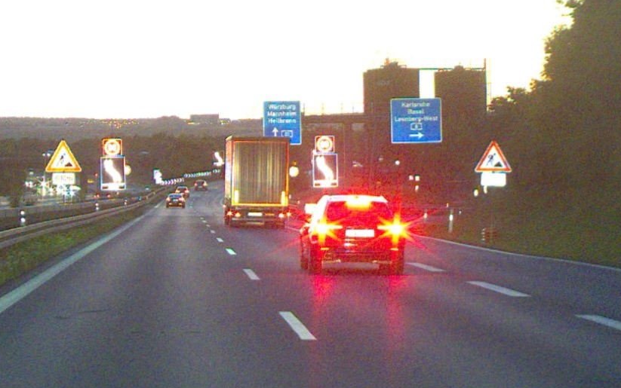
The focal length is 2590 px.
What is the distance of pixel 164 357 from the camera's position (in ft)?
76.1

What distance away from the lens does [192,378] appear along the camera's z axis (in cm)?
2062

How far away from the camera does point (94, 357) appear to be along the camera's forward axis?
23049 millimetres

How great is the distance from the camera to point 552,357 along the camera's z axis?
2362cm

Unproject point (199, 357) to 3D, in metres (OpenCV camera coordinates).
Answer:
(-1.00, 1.47, 23.31)

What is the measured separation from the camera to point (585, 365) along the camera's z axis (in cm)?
2266

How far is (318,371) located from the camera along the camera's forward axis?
70.8 feet

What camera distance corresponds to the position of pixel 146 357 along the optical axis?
23.2m

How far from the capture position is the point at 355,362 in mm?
22580

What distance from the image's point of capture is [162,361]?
2293 cm
